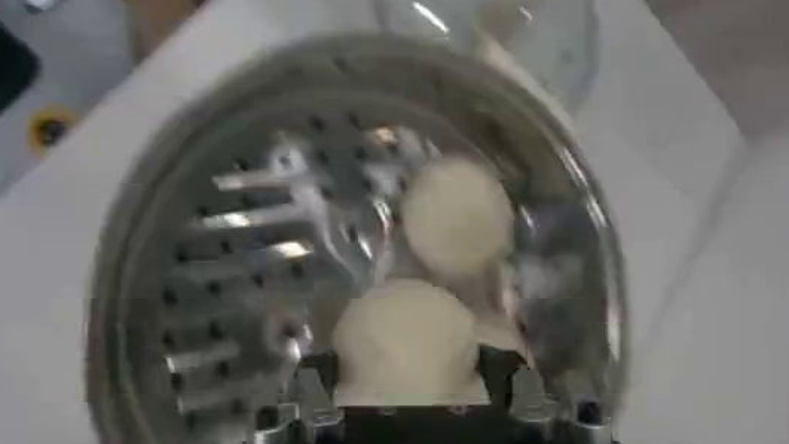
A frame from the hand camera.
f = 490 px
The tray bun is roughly 2.7 inches across.
